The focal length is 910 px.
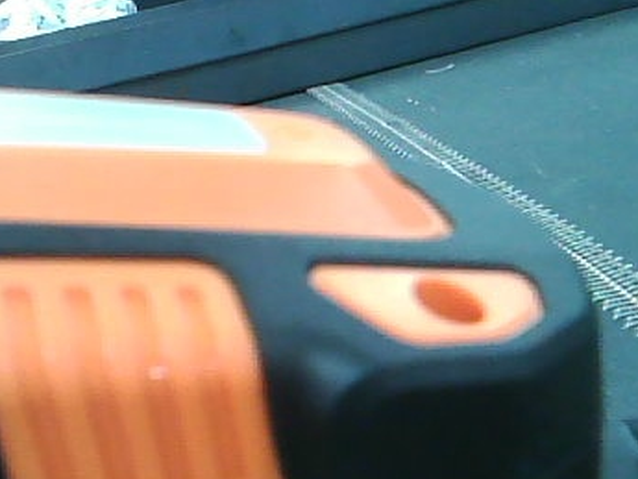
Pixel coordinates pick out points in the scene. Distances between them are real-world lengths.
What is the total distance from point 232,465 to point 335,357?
0.011m

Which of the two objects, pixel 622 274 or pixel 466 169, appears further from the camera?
pixel 466 169

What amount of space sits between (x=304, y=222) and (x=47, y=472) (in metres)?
0.030

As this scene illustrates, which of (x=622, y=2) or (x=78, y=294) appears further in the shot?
(x=622, y=2)

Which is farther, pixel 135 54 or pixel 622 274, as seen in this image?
pixel 135 54

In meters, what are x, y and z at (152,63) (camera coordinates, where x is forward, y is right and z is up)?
(0.701, -0.130, 0.136)

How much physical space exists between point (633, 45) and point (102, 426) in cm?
70.0

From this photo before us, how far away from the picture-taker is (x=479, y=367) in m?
0.071

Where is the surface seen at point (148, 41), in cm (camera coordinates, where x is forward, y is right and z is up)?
(69.6, -13.1, 15.2)

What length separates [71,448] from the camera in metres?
0.070

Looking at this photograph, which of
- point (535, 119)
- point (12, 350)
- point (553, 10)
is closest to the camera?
point (12, 350)

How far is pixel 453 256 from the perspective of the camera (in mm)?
81

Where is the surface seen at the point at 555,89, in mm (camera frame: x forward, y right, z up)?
(640, 161, 103)

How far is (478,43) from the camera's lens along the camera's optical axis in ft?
2.529

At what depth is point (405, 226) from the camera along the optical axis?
8.4 cm

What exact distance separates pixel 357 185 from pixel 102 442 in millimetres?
35

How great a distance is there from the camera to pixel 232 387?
0.070 metres

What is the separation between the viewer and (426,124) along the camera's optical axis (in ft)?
2.010

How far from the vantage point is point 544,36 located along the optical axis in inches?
30.07

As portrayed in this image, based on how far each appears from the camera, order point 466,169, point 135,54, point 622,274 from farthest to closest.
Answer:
1. point 135,54
2. point 466,169
3. point 622,274

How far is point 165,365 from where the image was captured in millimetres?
65

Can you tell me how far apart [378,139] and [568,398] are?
0.533 m

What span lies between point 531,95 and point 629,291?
277 millimetres
